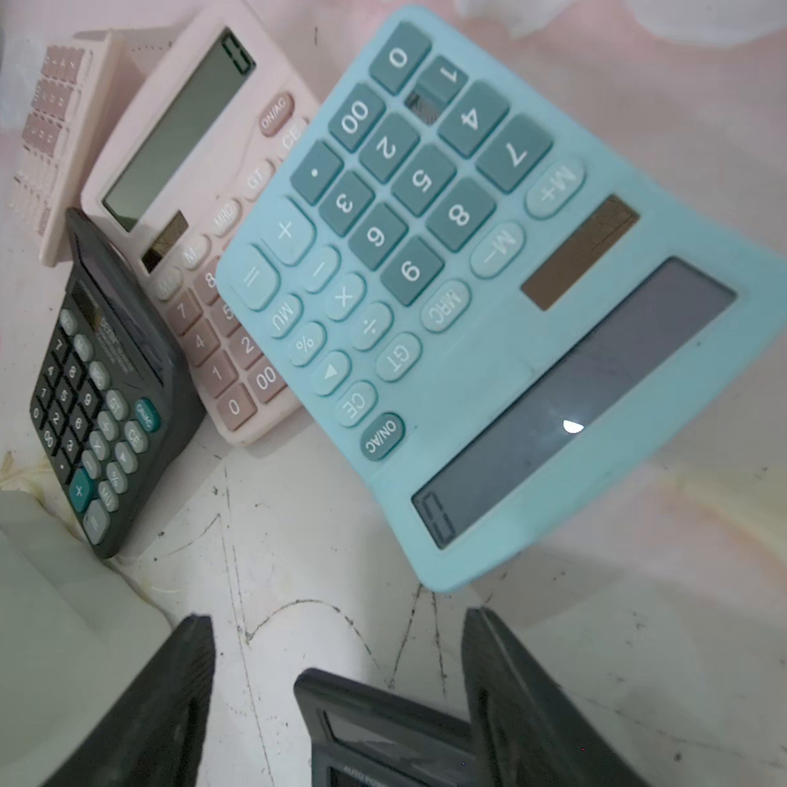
<question>To bring the black calculator seen at (x=114, y=405) into the middle of the view after focusing on the blue calculator seen at (x=499, y=313), should I tell the operator to pan right or left?</question>
<answer>left</answer>
<question>Is the black calculator seen at (x=114, y=405) lost if only the right half of the frame is kept?</question>
<answer>yes</answer>
<question>Moving the black calculator seen at (x=114, y=405) and the blue calculator seen at (x=499, y=313) only sideways so that one eclipses the other as seen from the camera, which does the eclipsing, the blue calculator seen at (x=499, y=313) or the black calculator seen at (x=114, y=405)?</question>
<answer>the blue calculator</answer>
